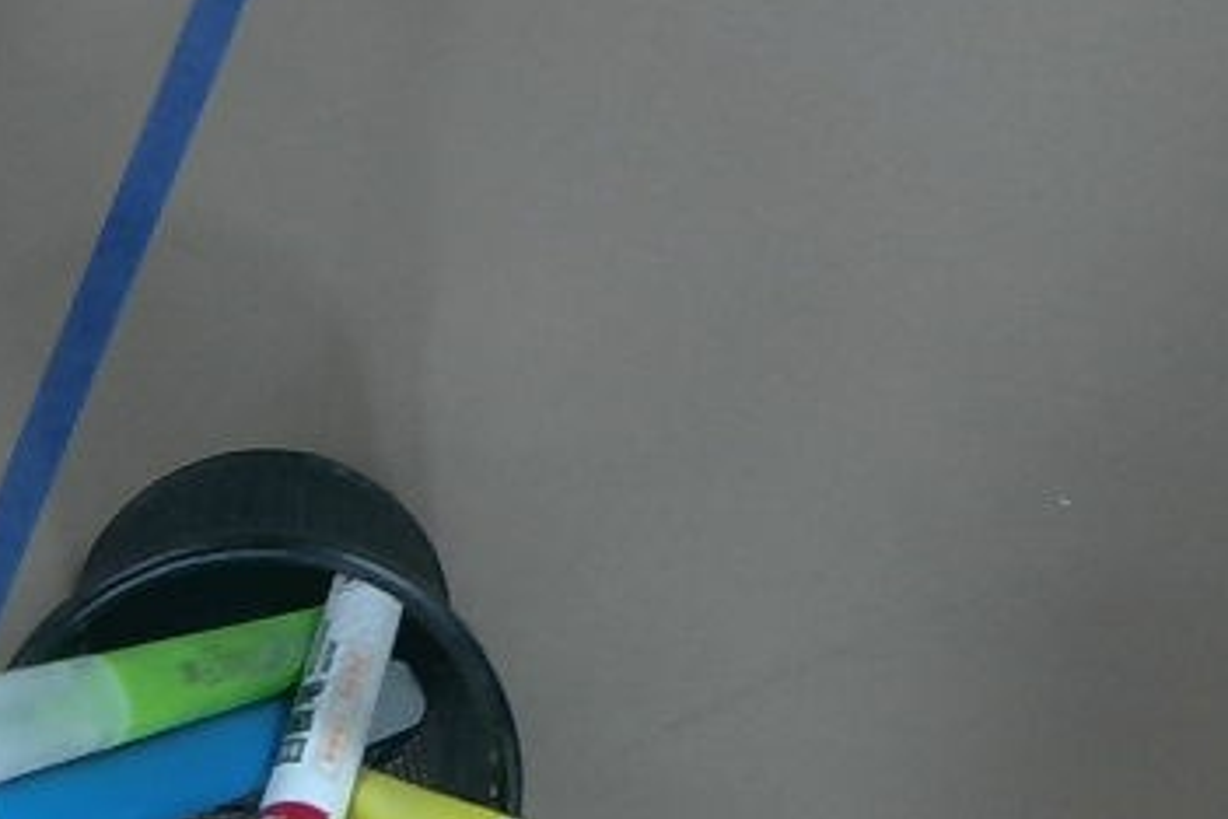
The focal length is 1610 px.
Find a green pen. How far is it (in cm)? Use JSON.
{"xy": [8, 722], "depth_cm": 23.6}
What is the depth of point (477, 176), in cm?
35.5
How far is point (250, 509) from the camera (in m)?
0.299
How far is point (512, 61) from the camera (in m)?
0.354
